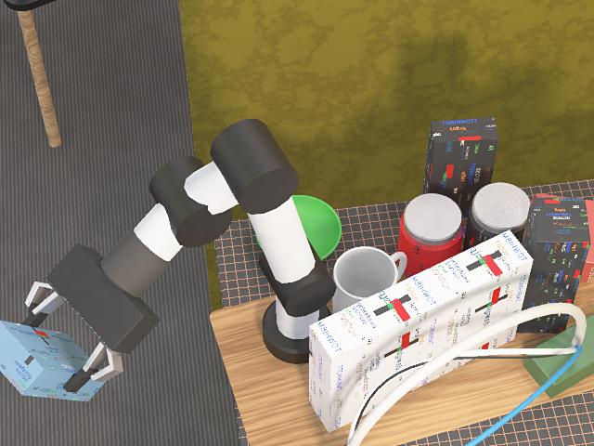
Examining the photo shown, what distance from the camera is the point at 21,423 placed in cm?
267.4

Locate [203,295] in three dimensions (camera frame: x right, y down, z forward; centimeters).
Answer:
(-19.6, 15.2, 284.9)

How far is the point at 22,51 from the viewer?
326.3 cm

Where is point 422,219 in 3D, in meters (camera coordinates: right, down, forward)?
(0.172, -0.004, 1.852)

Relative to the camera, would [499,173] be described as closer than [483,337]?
No

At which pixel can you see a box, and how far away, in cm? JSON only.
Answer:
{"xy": [42, 362], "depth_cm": 155.5}

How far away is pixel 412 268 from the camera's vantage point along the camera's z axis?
6.215ft

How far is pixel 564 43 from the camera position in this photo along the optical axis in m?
2.27

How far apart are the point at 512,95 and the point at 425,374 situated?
940 millimetres

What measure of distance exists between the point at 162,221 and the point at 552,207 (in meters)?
0.51

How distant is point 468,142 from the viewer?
6.074 ft

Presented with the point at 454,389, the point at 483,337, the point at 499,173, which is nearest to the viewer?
the point at 483,337

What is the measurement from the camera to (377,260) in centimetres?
185.2

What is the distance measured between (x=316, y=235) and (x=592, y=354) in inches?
16.98

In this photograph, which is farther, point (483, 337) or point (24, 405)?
point (24, 405)

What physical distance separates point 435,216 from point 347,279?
15.1 cm

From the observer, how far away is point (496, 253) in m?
1.72

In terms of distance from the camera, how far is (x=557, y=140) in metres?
2.49
